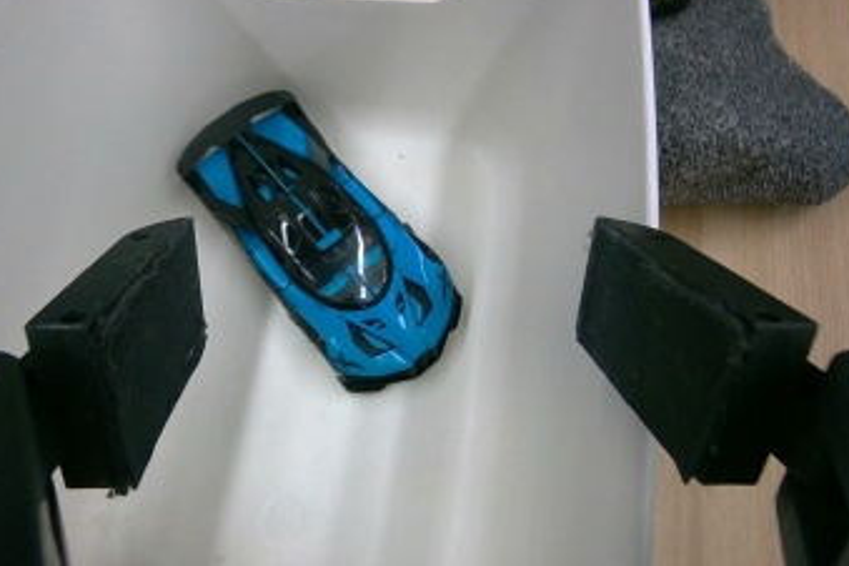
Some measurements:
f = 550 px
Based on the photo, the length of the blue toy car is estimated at 0.150 m.
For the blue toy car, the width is 0.059 m.
